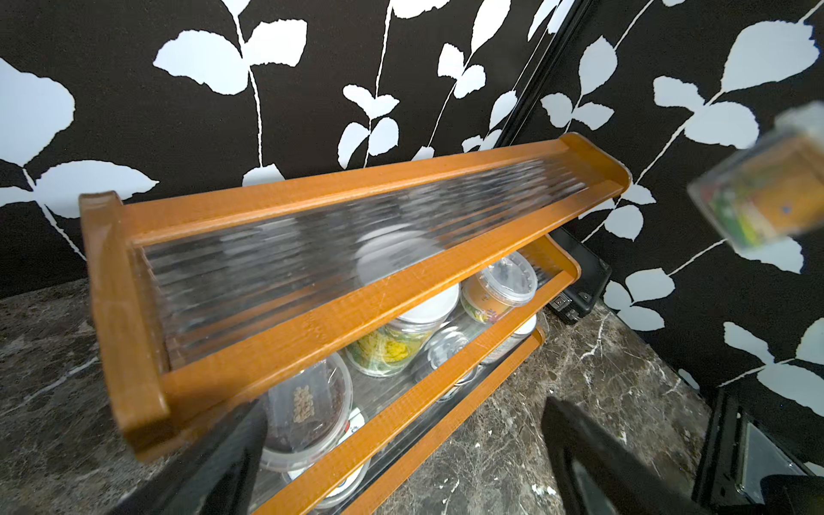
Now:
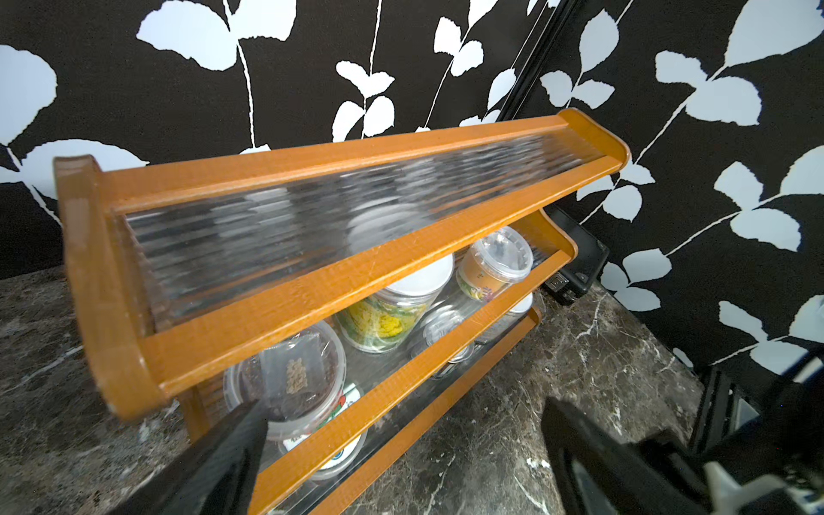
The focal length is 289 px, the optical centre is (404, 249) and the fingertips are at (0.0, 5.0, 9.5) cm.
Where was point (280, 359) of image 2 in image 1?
[287, 386]
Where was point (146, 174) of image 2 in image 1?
[164, 207]
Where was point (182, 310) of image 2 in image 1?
[195, 344]
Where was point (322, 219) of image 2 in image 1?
[332, 249]
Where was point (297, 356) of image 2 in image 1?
[304, 383]
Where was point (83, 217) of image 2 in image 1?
[106, 251]
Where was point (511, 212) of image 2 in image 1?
[516, 239]
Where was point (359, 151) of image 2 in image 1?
[368, 180]
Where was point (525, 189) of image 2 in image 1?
[529, 215]
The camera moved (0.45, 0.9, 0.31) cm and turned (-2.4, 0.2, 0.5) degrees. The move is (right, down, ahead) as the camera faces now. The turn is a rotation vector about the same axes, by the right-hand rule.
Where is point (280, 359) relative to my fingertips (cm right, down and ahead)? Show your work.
In image 1: (287, 386)
Lens distortion: small, but non-square pixels can throw off triangulation
Depth by eye ≈ 18.2 cm
Right of the camera ≈ -7.9 cm
Down from the camera ≈ 6.4 cm
From the fingertips = (right, down, depth) − fingertips = (-7.9, 6.4, 18.2) − (0.0, 5.0, 9.5) = (-7.9, 1.4, 8.7) cm
Is that point where the fingertips would close? no
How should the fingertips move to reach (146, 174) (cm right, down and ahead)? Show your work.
In image 1: (164, 207)
Lens distortion: small, but non-square pixels can throw off triangulation
Depth by eye ≈ 13.8 cm
Right of the camera ≈ -12.4 cm
Down from the camera ≈ -3.4 cm
From the fingertips = (right, down, depth) − fingertips = (-12.4, -3.4, 13.8) − (0.0, 5.0, 9.5) = (-12.4, -8.4, 4.3) cm
Is that point where the fingertips would close? no
